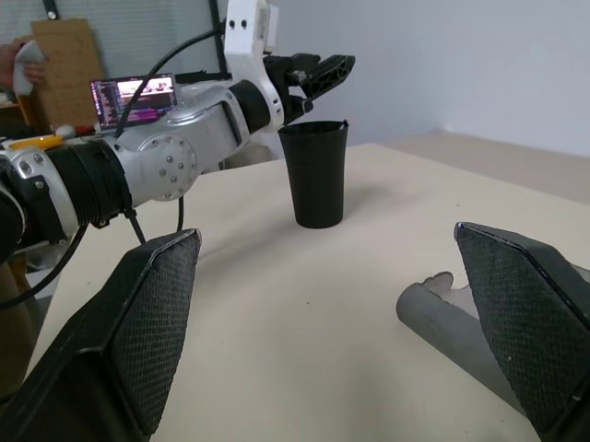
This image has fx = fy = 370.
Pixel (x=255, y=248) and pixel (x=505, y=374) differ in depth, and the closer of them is pixel (x=505, y=374).
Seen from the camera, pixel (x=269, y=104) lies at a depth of 33.4 cm.
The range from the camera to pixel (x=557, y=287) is 6.5 cm.
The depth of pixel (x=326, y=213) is 43.8 cm.
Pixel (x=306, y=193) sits 42.7 cm from the camera.
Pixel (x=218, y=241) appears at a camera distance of 44.7 cm.
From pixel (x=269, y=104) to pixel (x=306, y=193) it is 12.6 cm.
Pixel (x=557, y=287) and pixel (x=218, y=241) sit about 40.7 cm from each other.
